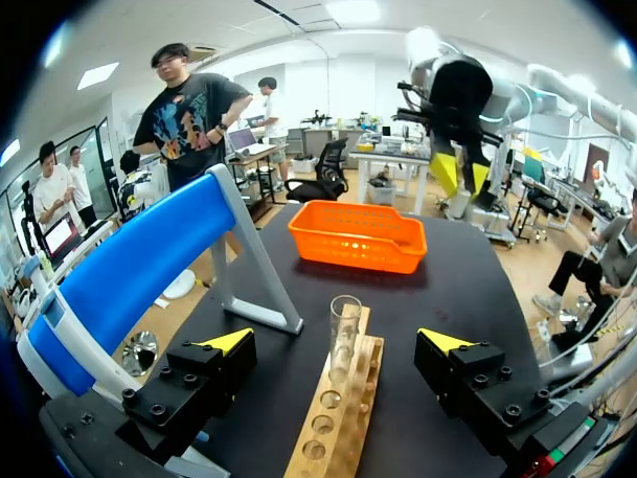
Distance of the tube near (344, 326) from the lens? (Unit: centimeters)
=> Close to 14.1 cm.
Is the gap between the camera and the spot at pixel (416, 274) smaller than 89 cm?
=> yes
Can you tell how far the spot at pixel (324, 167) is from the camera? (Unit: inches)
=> It's 73.9 in away.
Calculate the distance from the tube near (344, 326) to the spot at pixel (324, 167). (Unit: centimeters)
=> About 186.5 cm, straight-line.
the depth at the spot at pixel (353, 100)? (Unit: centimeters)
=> Maybe 423.9 cm.
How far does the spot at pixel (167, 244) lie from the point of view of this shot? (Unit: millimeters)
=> I'd estimate 170 mm.
